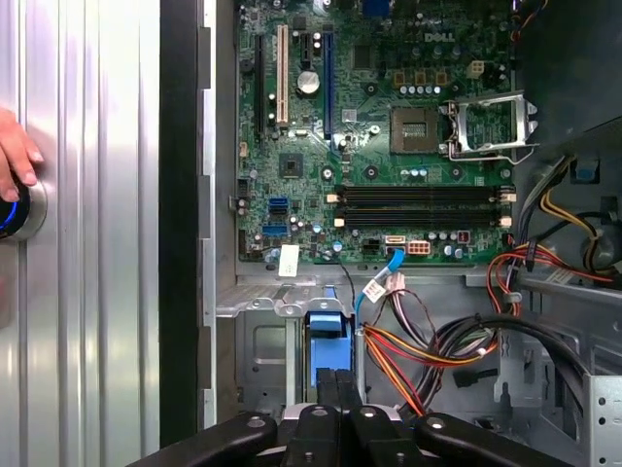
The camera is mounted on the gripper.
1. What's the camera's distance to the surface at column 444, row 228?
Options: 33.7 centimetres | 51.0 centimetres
33.7 centimetres
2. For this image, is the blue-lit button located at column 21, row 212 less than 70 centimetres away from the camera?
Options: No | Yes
Yes
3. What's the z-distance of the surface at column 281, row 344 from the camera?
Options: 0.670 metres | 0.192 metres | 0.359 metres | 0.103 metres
0.359 metres
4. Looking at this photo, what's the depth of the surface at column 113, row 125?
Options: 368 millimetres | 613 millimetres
368 millimetres
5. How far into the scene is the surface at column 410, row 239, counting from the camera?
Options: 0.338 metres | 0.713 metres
0.338 metres
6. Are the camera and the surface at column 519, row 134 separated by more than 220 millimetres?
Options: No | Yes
Yes
